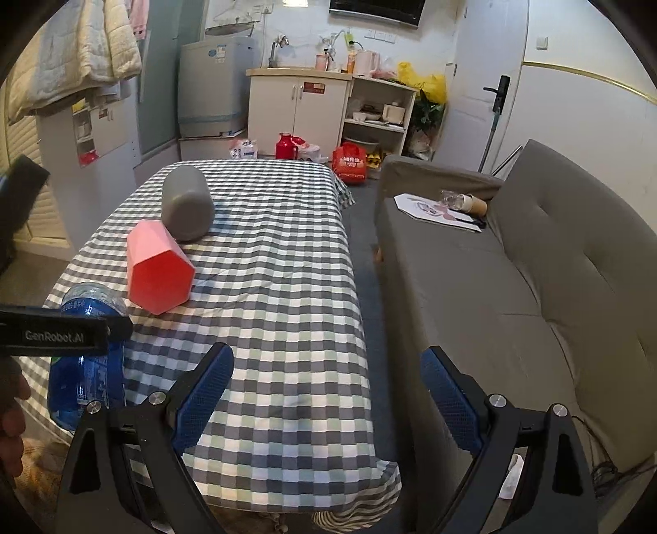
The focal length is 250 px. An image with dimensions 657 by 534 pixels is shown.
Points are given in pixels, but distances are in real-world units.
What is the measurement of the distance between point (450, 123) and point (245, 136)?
1.584 meters

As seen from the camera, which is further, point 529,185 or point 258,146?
point 258,146

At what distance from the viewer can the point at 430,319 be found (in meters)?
0.510

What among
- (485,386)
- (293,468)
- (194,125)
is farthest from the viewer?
(194,125)

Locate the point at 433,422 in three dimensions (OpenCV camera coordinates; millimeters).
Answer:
(188, 263, 371)

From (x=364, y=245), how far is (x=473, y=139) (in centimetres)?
103.4

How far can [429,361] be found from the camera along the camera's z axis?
100 mm

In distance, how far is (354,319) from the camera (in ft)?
0.756

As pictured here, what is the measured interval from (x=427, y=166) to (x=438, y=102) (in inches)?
46.39

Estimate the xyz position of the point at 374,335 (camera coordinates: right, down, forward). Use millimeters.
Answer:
(146, 190, 782)

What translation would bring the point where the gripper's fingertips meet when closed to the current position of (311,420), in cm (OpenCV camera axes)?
(-1.3, 6.4, 2.7)

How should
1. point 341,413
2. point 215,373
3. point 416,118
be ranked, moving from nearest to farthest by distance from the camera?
point 215,373 → point 341,413 → point 416,118

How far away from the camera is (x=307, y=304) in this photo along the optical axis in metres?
0.232

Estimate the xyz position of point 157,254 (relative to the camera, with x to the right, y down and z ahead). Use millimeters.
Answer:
(-140, -18, 172)

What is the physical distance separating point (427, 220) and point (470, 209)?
10.61 inches

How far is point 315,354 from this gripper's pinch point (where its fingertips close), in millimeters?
72

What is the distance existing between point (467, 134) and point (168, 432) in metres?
1.855

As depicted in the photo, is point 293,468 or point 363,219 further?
point 363,219

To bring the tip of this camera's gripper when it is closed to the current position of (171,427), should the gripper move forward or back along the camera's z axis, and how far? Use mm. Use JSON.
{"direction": "back", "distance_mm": 73}

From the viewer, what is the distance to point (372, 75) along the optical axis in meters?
1.414

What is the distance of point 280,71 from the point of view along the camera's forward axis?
1.307 m

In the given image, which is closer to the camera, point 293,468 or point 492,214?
point 293,468

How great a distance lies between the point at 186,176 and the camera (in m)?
0.275

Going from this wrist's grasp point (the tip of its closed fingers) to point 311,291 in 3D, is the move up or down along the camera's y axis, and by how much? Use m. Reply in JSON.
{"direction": "up", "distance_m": 0.022}

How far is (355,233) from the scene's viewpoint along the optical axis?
1.237 metres

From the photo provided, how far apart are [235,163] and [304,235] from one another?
0.304 m

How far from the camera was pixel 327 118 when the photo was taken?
5.099ft
